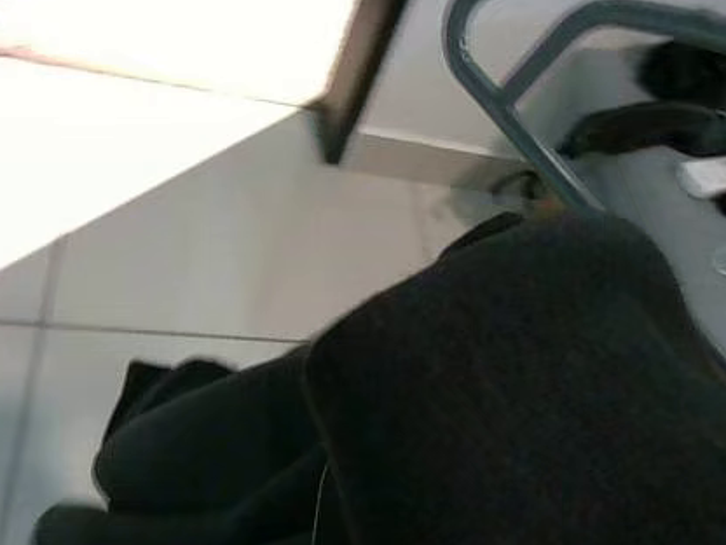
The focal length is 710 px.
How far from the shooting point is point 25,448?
34.46 inches

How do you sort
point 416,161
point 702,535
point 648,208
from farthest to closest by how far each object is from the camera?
point 416,161
point 648,208
point 702,535

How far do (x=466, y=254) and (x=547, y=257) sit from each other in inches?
0.46

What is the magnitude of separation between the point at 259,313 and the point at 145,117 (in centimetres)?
39.0

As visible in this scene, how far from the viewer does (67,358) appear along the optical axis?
0.936 meters

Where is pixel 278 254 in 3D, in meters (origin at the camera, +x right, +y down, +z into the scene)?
(-0.132, -0.029, 1.123)

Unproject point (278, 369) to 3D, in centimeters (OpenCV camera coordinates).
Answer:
(-2.1, 2.4, 17.8)

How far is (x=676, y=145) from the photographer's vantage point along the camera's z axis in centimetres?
93.9

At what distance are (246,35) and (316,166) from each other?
12.70 inches

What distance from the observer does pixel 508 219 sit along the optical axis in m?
0.112

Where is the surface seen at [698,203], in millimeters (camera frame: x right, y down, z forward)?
(438, -90, 908)

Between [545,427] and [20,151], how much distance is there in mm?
1146

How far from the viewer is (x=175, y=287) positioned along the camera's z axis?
1031mm

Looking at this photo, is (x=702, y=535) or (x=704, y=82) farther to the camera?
(x=704, y=82)

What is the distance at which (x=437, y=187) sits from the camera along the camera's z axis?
134.9 centimetres

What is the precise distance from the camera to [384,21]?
1026mm

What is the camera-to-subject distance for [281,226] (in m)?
1.155

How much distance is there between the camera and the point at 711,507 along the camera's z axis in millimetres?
80

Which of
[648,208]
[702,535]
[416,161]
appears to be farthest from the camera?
[416,161]

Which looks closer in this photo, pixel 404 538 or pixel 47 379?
pixel 404 538

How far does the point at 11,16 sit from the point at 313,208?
58.7 centimetres

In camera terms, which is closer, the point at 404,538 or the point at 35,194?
the point at 404,538

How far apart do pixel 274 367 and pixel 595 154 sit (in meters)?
0.896
